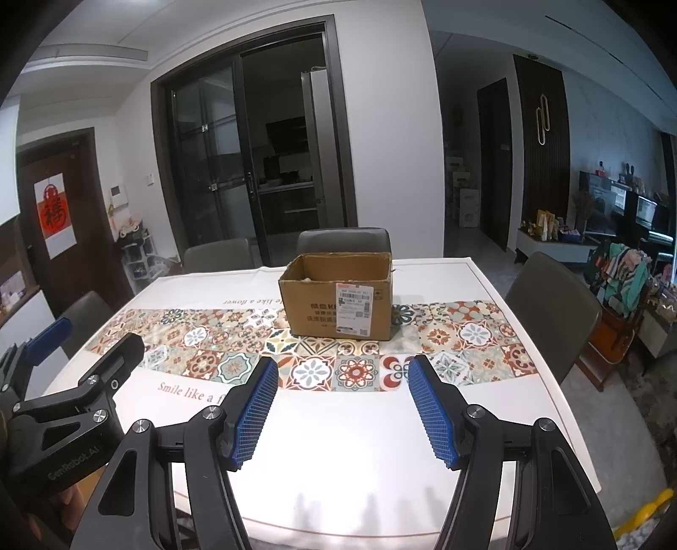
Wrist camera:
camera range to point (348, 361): 51.5 centimetres
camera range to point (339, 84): 122.3 centimetres
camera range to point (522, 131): 171.4 centimetres
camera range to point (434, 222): 161.0 centimetres
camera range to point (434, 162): 141.1 centimetres
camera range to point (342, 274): 65.0 centimetres
